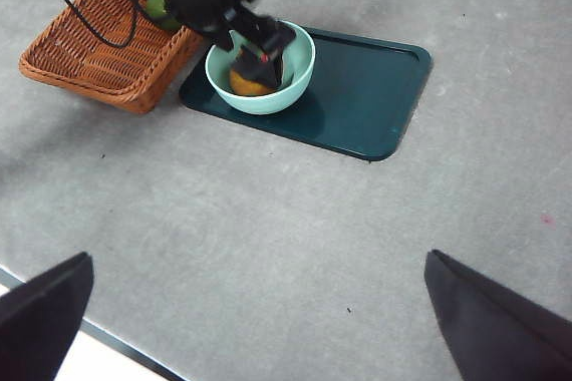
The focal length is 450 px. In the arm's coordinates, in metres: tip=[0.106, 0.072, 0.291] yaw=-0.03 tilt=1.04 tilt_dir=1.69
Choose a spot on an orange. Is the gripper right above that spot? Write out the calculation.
Orange: pixel (248, 82)
Going straight down, the gripper lands: below the picture
Offset right in the picture ≈ -0.066 m
Offset up in the picture ≈ 0.309 m
Picture right, in the arm's axes = (cos(yaw), sin(yaw)) = (cos(-0.03), sin(-0.03)) = (1.000, -0.030)
Picture up, in the arm's axes = (-sin(yaw), cos(yaw)) = (0.030, 1.000)
Move = offset right * picture right + offset up * picture up = -0.066 * (1.000, -0.030) + 0.309 * (0.030, 1.000) = (-0.057, 0.311) m
Target = tip + move = (0.106, 0.072) + (-0.057, 0.311) = (0.049, 0.383) m
Distance to move = sqrt((-0.057)^2 + 0.311^2) = 0.316 m
Lined up (within 0.02 m)? 0.316 >= 0.02, so no
